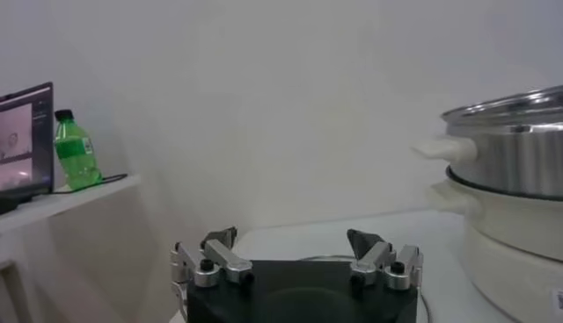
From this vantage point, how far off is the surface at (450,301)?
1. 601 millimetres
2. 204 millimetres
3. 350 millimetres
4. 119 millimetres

3. 350 millimetres

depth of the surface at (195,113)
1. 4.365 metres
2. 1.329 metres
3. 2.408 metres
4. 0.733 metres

4. 0.733 metres

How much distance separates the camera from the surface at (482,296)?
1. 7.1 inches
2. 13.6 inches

2. 13.6 inches

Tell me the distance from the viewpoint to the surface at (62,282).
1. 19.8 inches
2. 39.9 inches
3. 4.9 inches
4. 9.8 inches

2. 39.9 inches

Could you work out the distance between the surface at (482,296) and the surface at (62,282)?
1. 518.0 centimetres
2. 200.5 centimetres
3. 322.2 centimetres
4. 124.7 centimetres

4. 124.7 centimetres

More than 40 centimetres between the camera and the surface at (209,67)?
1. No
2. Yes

2. Yes

